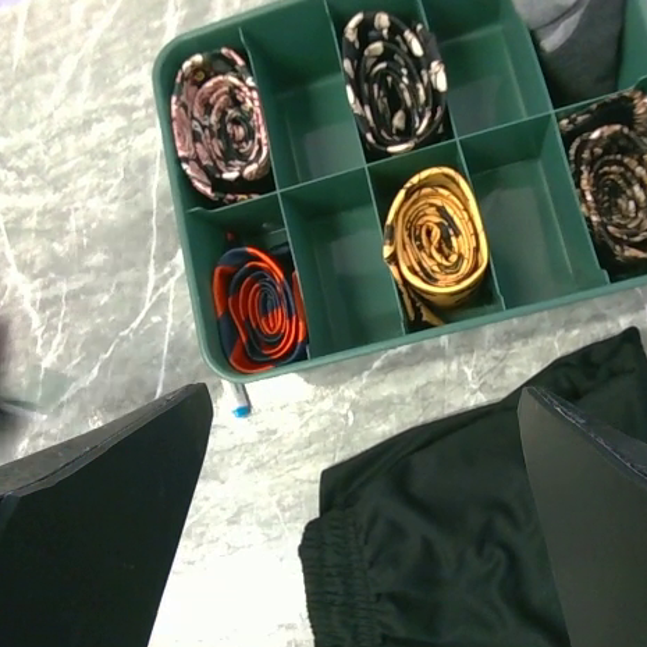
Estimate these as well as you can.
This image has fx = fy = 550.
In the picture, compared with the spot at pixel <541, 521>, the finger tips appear higher.
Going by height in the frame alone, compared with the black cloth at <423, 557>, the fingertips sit higher.
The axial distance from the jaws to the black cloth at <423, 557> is 3.2 cm.
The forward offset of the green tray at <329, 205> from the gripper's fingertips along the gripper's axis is 23.9 cm.
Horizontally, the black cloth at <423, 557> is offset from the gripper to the right.
